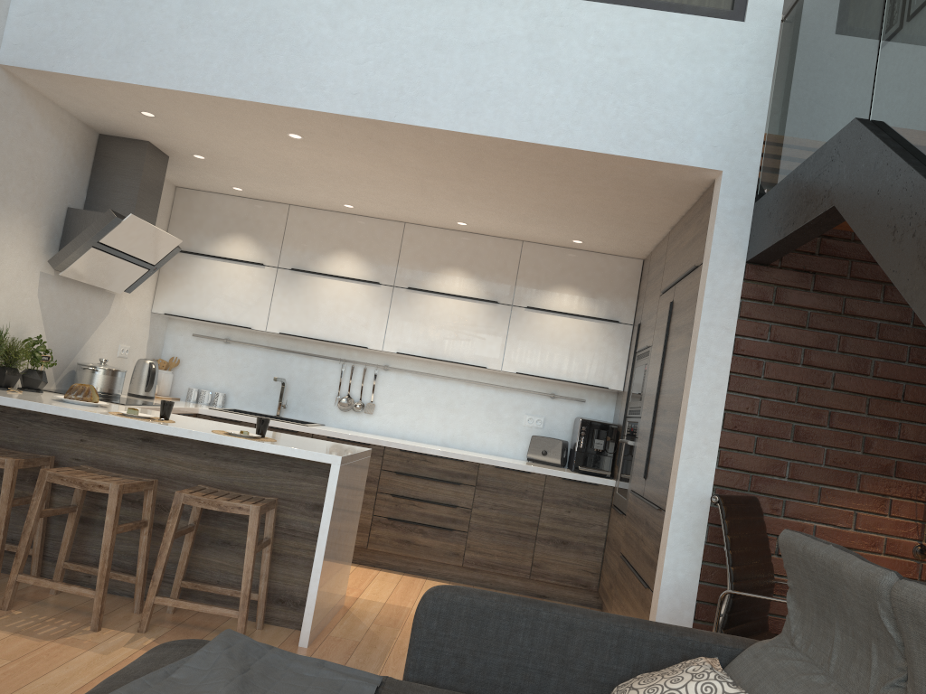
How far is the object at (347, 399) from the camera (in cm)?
599.3
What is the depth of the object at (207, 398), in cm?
601.9
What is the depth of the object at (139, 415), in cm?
382.2
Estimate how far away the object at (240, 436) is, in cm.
379.2
